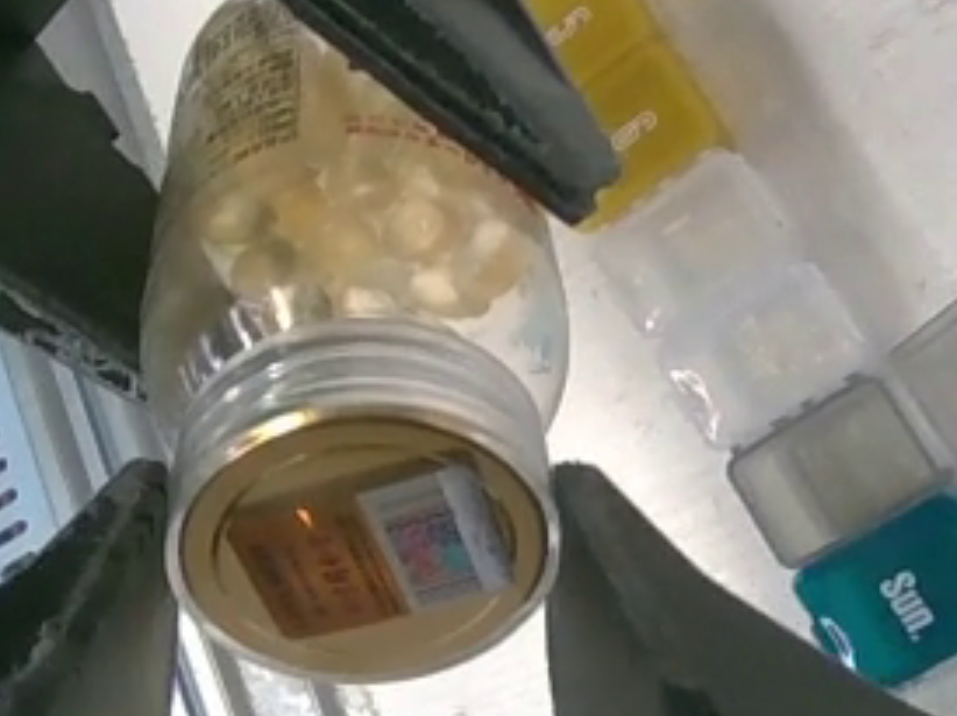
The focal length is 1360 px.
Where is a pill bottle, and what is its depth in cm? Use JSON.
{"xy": [358, 337], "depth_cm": 13.6}
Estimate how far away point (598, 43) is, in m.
0.308
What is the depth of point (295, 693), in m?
0.377
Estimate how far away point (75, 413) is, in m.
0.422
